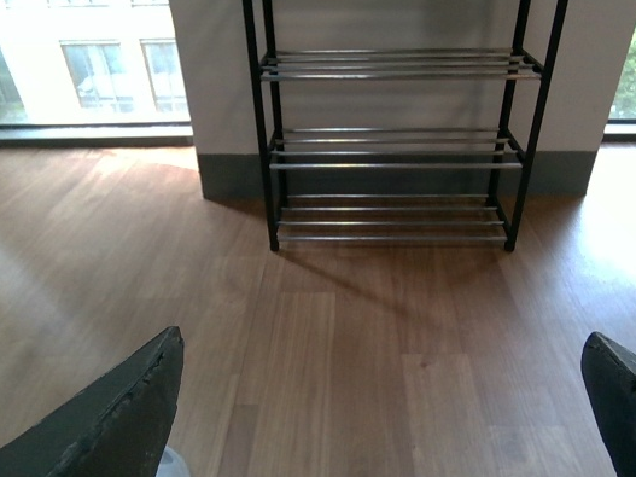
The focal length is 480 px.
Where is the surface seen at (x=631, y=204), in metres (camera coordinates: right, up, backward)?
(0.766, 0.082, -1.126)

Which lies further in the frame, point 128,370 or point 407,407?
point 407,407

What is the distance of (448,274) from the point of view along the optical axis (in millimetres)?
917

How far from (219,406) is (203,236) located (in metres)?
0.454

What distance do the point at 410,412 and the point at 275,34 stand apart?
2.624 feet

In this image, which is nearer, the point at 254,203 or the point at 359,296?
the point at 359,296

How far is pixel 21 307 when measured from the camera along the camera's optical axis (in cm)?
88.0

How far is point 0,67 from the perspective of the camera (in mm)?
1474

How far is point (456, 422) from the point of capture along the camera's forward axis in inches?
25.50

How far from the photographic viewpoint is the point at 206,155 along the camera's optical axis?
1193 mm

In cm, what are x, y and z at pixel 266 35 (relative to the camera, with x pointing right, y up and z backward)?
(-10.9, 43.1, -102.3)

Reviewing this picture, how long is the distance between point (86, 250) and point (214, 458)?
0.588 m

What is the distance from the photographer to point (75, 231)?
1086 millimetres

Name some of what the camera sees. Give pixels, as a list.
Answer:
- rack (392, 158)

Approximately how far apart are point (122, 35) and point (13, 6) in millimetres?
303

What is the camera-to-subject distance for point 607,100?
1047 millimetres

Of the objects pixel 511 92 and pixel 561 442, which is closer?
pixel 561 442

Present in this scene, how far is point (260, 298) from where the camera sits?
87.6 centimetres
